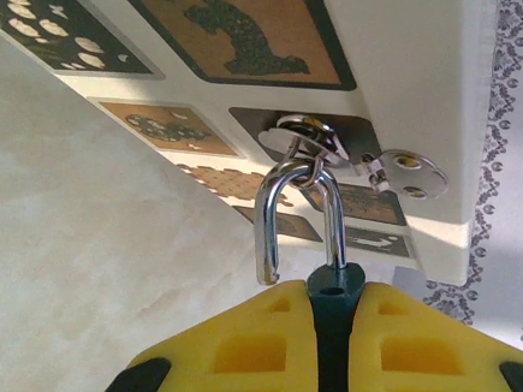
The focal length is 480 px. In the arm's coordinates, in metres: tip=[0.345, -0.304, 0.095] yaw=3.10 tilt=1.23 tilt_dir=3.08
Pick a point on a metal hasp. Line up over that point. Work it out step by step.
Metal hasp: pixel (404, 176)
Where the gripper would land: (43, 226)
Error right in the picture: about 0.010 m
Error up in the picture: about 0.026 m
Picture right, in the arm's axes = (cos(yaw), sin(yaw)) = (cos(3.10), sin(3.10)) = (-0.999, 0.042)
Picture up, in the arm's axes = (-sin(yaw), cos(yaw)) = (-0.042, -0.999)
Move = error right * picture right + error up * picture up = 0.010 * (-0.999, 0.042) + 0.026 * (-0.042, -0.999) = (-0.011, -0.026) m
Goal = tip + move = (0.345, -0.304) + (-0.011, -0.026) = (0.334, -0.330) m
Distance to move = sqrt((-0.011)^2 + (-0.026)^2) = 0.028 m
Lined up to begin with (within 0.02 m)? 0.028 >= 0.02, so no
